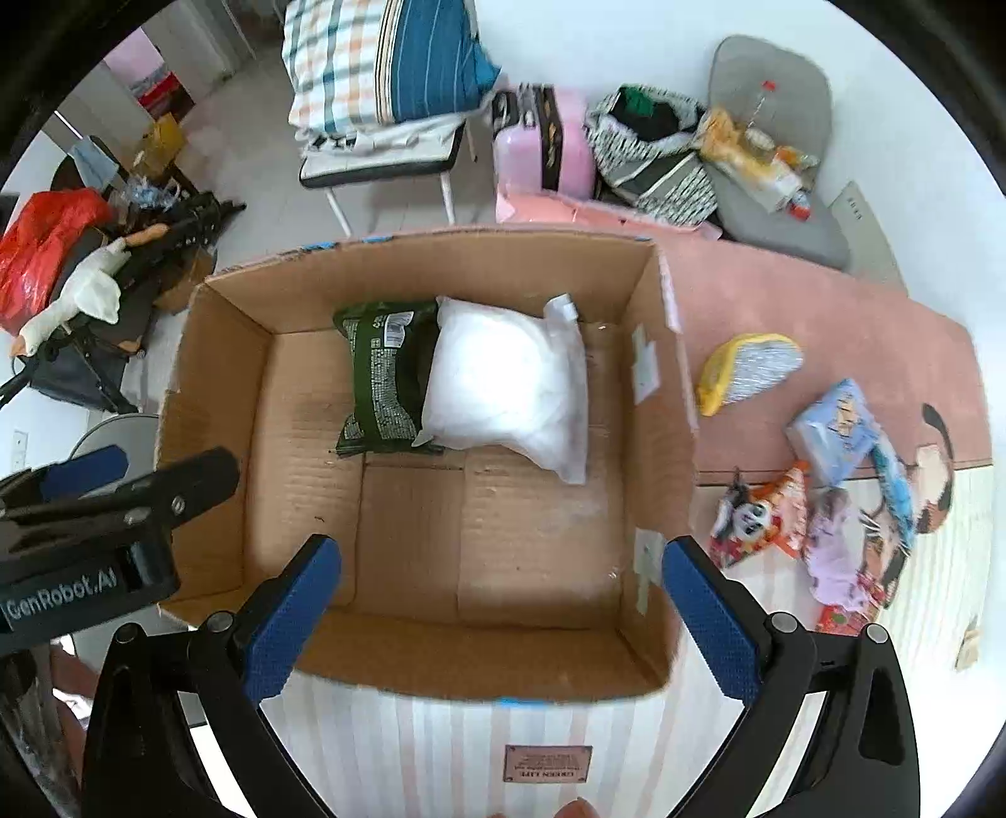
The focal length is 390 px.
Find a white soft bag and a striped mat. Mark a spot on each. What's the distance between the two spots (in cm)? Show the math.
White soft bag: pixel (509, 391), depth ≈ 23.1 cm
Striped mat: pixel (439, 756), depth ≈ 24.0 cm
Gap in the image plane ≈ 30.9 cm
Depth gap = 24.0 − 23.1 = 0.9 cm
Distance = √(gap in the image plane² + depth gap²) = √(30.9² + 0.9²) = 30.9 cm
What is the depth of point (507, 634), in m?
0.24
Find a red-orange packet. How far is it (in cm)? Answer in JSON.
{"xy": [761, 522], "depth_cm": 23.1}
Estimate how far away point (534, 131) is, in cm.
65.0
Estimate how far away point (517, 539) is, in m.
0.27
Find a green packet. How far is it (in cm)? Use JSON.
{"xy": [380, 377], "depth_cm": 24.9}
